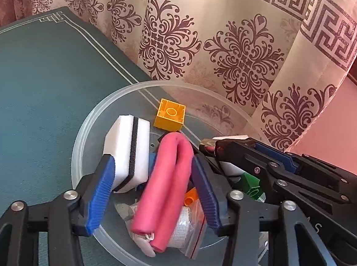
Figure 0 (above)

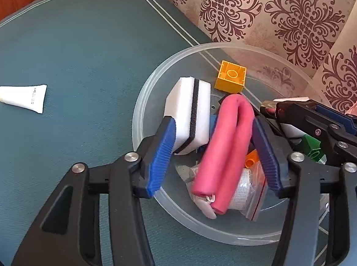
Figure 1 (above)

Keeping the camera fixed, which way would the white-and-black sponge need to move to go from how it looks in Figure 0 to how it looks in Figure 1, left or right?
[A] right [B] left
A
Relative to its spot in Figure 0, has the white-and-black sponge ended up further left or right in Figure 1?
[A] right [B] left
A
